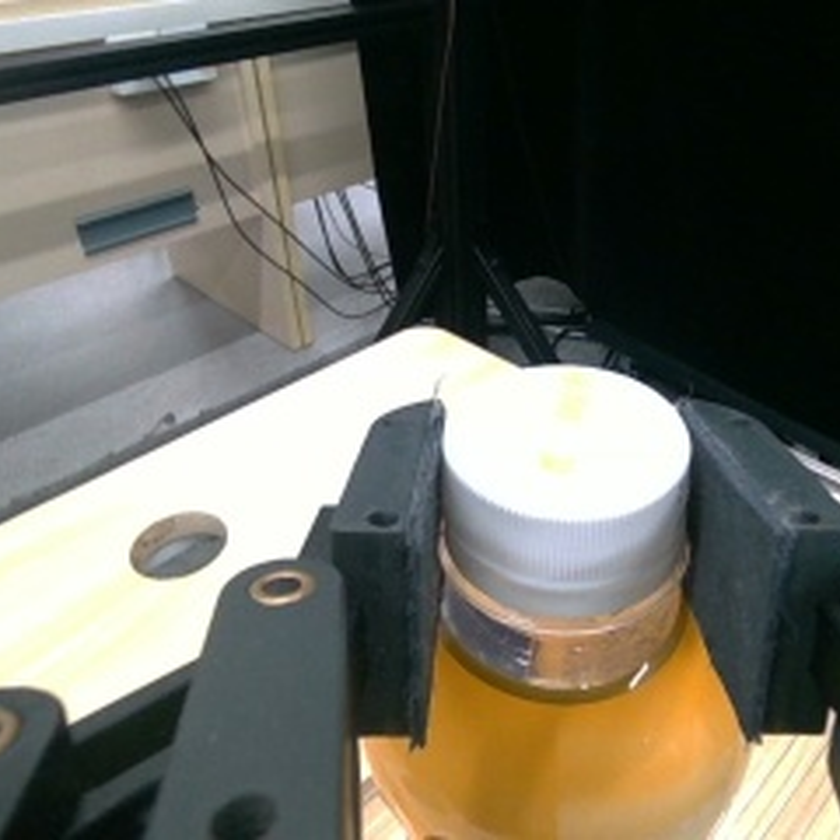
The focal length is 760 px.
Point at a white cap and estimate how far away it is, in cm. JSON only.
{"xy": [561, 439], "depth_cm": 9.3}
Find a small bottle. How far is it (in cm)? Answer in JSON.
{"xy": [582, 733], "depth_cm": 8.9}
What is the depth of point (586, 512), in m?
0.082
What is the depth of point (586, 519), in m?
0.081
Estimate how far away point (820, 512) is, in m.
0.075
